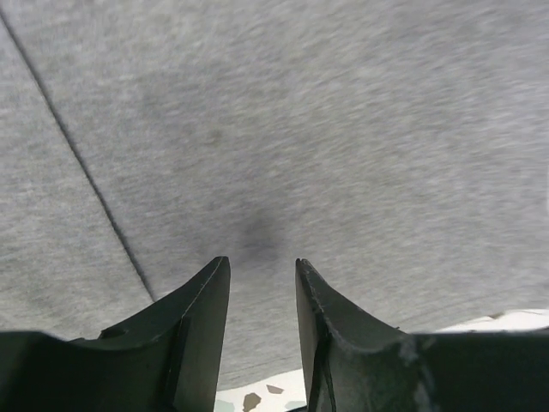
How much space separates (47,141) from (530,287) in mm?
282

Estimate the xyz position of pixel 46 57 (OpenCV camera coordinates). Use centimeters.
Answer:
(-8.9, -5.8, 12.6)

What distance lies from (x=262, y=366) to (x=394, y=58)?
7.49 inches

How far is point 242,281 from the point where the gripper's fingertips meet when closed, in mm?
40

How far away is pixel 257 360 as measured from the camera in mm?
211

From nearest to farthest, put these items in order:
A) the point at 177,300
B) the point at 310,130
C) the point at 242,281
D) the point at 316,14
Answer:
the point at 177,300, the point at 316,14, the point at 310,130, the point at 242,281

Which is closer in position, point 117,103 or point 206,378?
point 206,378

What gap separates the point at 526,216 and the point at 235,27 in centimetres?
18.4

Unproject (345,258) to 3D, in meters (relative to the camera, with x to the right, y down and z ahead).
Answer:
(0.036, 0.027, 0.184)

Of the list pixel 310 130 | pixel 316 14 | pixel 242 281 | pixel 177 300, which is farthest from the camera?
pixel 242 281

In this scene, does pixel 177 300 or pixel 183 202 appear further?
pixel 183 202

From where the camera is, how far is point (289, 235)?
0.17 meters

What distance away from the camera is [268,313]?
195 mm

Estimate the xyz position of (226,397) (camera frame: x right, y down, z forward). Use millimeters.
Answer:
(-37, 128, 225)

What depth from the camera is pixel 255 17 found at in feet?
0.42

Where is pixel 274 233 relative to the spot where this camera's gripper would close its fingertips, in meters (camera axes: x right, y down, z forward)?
(0.005, -0.012, 0.023)

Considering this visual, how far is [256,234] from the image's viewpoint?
17.1cm

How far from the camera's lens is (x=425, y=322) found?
0.703ft

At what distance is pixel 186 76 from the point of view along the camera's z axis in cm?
13.5

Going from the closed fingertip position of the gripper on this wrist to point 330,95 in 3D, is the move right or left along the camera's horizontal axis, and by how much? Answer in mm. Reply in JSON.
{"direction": "right", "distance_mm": 30}

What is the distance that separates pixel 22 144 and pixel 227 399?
19.3cm

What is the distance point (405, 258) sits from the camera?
19.0 centimetres

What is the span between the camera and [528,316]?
0.23 meters

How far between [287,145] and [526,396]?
0.434 feet

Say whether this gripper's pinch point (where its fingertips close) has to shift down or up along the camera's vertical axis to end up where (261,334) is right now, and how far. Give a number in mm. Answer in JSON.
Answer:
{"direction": "down", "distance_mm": 51}

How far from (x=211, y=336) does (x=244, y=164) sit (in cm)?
7.8

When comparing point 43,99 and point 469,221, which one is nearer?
point 43,99
